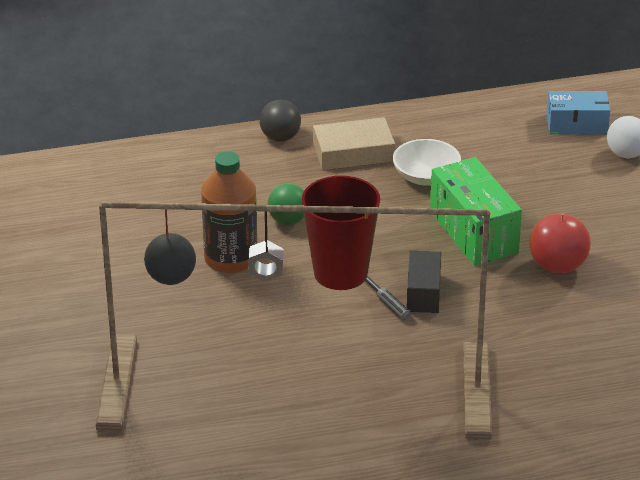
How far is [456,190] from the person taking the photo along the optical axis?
2.669 meters

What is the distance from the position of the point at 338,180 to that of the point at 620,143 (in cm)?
57.6

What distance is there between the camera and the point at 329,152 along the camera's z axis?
280.8cm

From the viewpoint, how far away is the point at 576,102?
2878 millimetres

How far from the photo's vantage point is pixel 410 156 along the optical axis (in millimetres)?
2829

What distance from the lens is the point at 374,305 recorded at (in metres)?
2.600

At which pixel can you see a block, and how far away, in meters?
(424, 281), 2.576 meters

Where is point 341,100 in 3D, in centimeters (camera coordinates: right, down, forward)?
(4.6, -30.1, 456.4)

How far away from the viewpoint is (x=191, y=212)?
2752 mm

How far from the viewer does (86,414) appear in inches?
96.27

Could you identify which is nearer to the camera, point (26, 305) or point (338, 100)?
point (26, 305)

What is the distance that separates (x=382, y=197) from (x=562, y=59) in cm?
199.6

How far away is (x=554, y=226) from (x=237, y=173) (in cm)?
39.7

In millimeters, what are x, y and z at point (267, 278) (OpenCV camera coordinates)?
(-59, 43, 2377)

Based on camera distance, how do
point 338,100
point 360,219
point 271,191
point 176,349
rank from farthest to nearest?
1. point 338,100
2. point 271,191
3. point 176,349
4. point 360,219

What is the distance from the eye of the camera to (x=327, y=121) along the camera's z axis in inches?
114.77

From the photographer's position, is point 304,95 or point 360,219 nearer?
point 360,219

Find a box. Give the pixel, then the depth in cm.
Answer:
(578, 112), 286.6 cm

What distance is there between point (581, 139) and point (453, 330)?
44.6 cm
